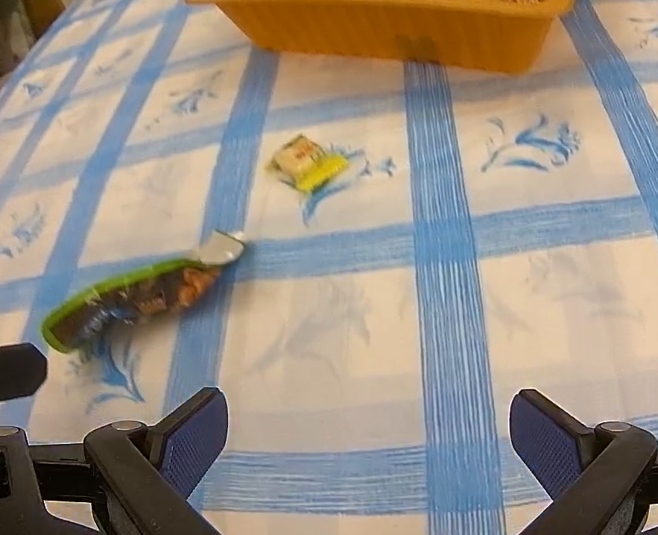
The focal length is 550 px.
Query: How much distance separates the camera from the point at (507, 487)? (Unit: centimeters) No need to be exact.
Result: 19 centimeters.
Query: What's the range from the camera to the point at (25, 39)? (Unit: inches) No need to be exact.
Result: 46 inches.
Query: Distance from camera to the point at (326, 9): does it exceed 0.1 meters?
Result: Yep.
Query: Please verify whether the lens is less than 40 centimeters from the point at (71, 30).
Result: Nope.
